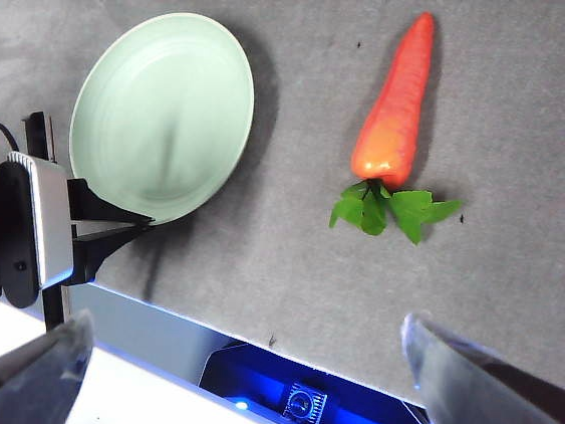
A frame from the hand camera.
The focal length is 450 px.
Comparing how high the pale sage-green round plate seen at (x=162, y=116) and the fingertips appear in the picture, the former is higher.
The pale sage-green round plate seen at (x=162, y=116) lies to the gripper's left.
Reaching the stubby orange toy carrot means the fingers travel 3.5 in to the right, 0.6 in up and 7.5 in forward.
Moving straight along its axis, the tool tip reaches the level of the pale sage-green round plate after 13.4 in.
